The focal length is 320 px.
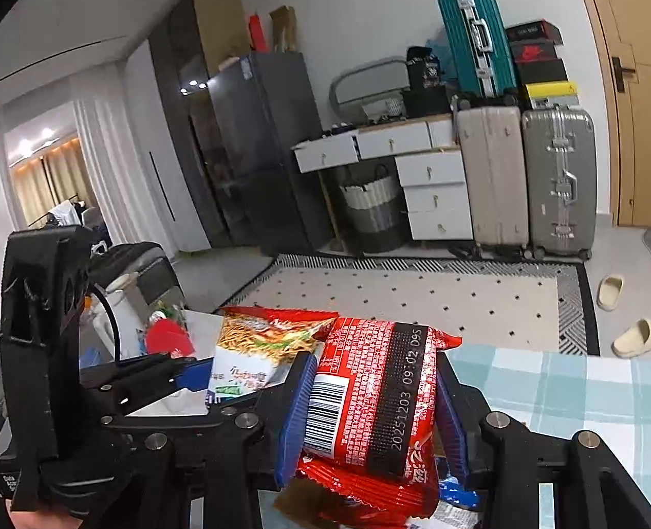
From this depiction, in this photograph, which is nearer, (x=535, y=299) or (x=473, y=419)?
(x=473, y=419)

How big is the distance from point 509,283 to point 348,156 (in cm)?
128.2

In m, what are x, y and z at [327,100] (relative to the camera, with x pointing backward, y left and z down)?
(-2.450, 0.026, -1.400)

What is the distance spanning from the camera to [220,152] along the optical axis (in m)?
2.832

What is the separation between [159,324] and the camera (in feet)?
2.941

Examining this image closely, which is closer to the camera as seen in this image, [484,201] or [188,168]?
[484,201]

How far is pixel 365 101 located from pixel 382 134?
634 millimetres

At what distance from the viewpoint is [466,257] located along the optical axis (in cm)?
179.2

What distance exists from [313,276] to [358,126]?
1.098 meters

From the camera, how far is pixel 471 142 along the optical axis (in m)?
1.487

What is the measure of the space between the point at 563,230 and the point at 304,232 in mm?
1884

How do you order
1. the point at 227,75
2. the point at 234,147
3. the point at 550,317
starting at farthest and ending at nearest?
the point at 234,147 → the point at 227,75 → the point at 550,317

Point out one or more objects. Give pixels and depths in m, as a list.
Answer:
- big bag [259, 349]: 0.137 m
- fridge [259, 147]: 2.394 m
- red noodle packet [377, 390]: 0.101 m
- patterned rug [407, 293]: 1.670 m

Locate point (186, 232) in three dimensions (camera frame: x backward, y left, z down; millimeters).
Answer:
(-3735, 1770, -418)

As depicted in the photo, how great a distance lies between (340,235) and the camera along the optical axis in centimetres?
259.8

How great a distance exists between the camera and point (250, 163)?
100.08 inches

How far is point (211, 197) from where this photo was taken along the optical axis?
3.272 metres

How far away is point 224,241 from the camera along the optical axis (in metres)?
3.535
